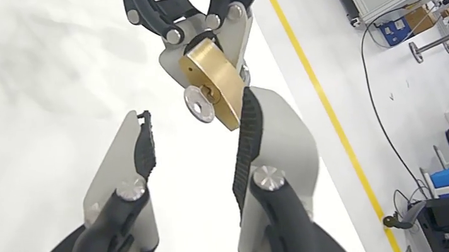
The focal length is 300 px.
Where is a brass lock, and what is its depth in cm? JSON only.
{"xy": [206, 67], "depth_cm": 15.1}
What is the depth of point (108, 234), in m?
0.077
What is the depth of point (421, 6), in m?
3.006
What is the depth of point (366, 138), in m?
2.186
